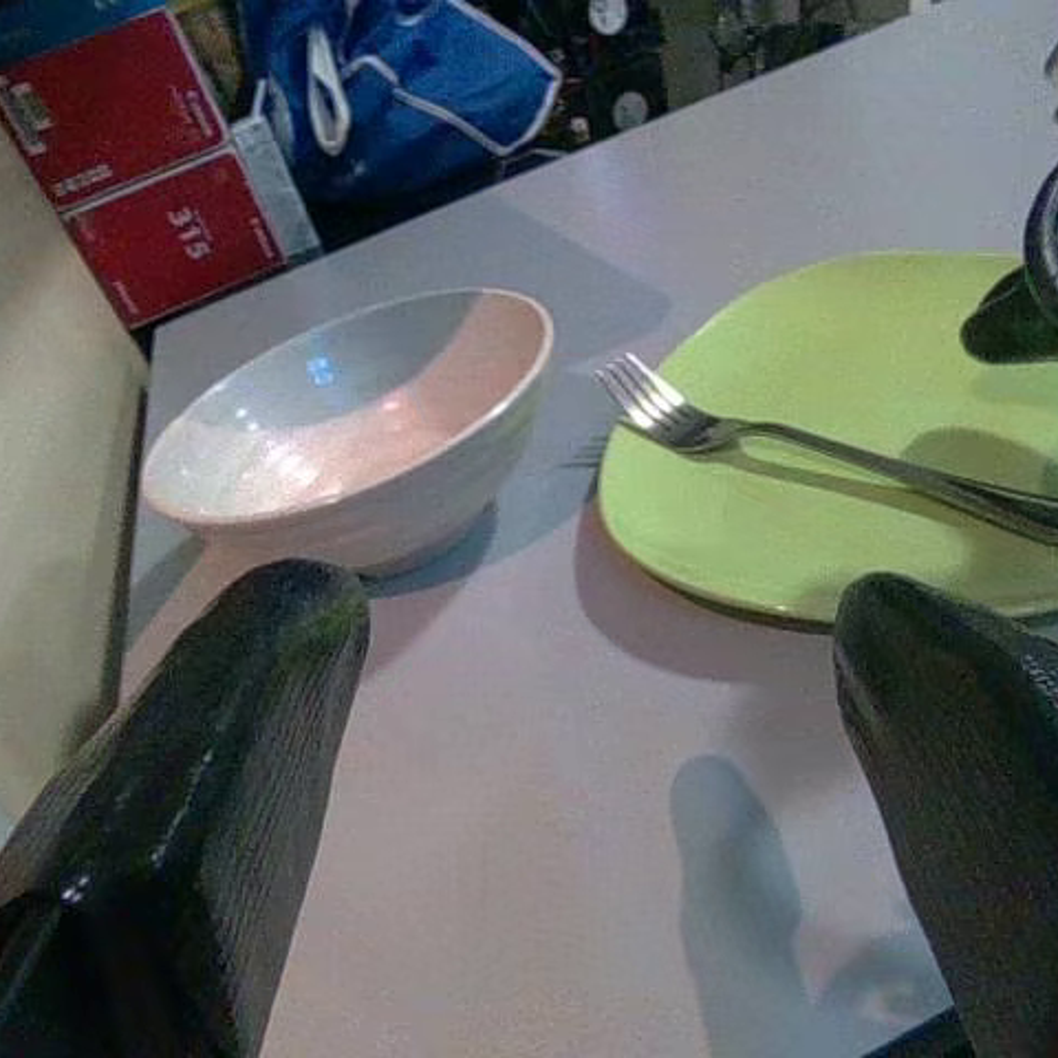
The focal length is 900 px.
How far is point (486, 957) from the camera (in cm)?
20.9
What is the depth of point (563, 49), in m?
0.973
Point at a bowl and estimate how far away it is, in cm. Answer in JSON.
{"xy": [353, 430], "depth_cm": 38.7}
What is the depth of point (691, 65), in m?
0.958
